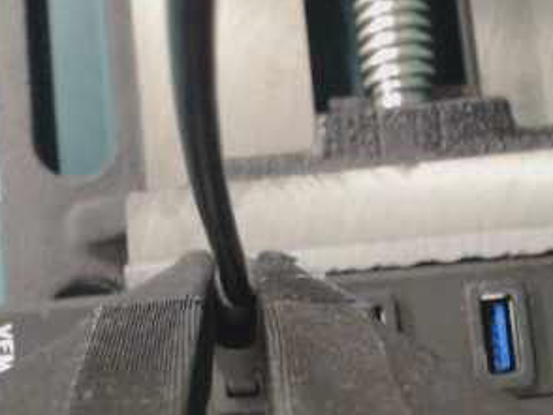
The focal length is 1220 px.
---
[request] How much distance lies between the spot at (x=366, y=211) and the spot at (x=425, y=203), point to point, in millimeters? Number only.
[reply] 10
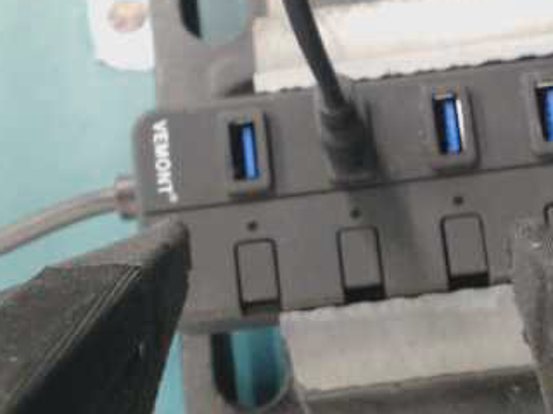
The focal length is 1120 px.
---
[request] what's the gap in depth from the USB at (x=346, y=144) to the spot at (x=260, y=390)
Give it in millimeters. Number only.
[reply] 64
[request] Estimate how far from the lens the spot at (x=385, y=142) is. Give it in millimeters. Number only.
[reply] 225
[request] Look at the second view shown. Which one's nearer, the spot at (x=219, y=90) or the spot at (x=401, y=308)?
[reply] spot at (x=401, y=308)
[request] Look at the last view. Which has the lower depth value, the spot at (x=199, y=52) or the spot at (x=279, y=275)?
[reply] spot at (x=279, y=275)
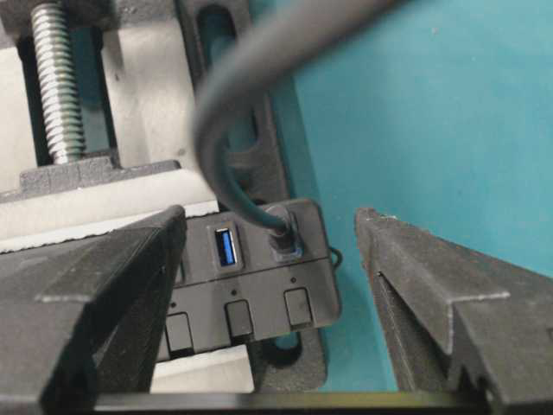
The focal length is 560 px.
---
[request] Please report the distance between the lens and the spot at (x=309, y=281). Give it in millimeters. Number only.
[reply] 191
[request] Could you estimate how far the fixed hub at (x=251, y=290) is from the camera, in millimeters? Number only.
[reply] 189
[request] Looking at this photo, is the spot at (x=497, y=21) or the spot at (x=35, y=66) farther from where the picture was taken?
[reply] spot at (x=497, y=21)
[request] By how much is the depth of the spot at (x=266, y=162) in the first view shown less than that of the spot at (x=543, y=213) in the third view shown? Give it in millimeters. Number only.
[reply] 48
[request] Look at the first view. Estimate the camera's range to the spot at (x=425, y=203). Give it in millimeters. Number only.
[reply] 200
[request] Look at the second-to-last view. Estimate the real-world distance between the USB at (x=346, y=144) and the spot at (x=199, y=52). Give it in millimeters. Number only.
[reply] 87
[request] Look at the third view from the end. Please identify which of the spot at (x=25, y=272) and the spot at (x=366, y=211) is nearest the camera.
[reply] spot at (x=366, y=211)
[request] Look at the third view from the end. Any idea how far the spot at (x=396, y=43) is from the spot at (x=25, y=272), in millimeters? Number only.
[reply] 87
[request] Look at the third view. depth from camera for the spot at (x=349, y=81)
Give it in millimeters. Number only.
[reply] 260
